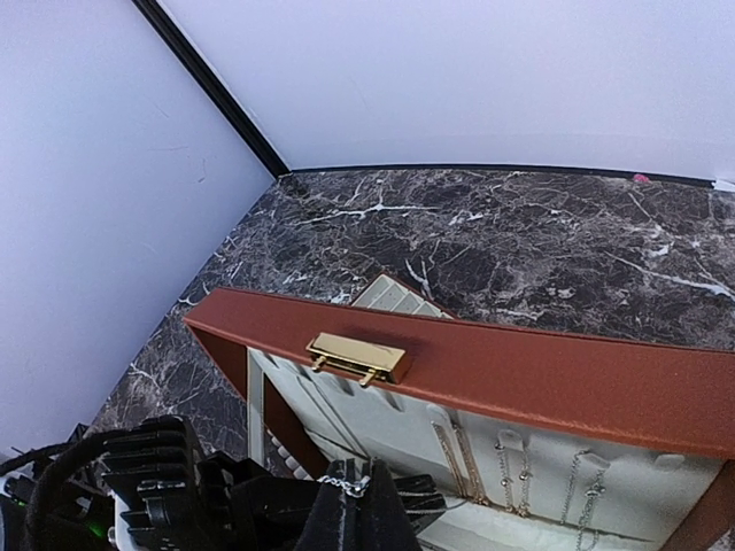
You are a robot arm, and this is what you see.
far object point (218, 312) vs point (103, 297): point (103, 297)
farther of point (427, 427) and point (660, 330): point (660, 330)
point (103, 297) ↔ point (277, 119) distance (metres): 0.493
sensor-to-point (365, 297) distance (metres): 0.439
